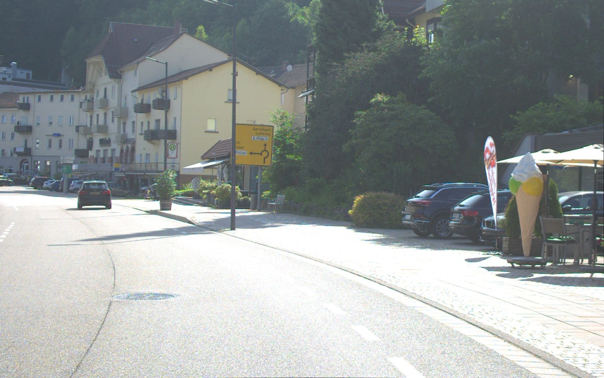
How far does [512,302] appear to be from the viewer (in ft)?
44.0

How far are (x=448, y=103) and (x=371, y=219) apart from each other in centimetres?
883

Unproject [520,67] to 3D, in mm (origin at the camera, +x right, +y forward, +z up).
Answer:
(8209, 40174, 4348)

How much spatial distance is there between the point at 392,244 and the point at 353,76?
1896cm

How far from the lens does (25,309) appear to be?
12401 millimetres

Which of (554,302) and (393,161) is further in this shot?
(393,161)

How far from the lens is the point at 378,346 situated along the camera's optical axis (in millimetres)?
9722

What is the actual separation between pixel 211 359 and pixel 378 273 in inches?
337

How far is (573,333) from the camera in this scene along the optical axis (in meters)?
10.8

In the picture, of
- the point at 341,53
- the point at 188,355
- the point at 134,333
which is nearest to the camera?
the point at 188,355

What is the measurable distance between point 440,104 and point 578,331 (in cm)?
3531

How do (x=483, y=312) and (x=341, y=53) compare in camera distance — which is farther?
(x=341, y=53)

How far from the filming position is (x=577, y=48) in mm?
39725

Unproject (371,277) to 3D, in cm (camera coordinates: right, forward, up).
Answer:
(112, 1693, -144)

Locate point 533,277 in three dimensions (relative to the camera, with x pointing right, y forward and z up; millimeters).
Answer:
(3773, 17449, -1477)

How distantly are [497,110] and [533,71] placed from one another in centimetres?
207

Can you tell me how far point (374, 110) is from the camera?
147 feet

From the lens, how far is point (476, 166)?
40.8m

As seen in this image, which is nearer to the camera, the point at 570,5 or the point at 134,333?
the point at 134,333

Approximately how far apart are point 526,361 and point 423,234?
22.6m

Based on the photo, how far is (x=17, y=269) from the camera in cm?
1791

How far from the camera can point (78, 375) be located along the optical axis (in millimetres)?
8263

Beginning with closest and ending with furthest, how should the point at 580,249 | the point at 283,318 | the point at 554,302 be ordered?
the point at 283,318, the point at 554,302, the point at 580,249
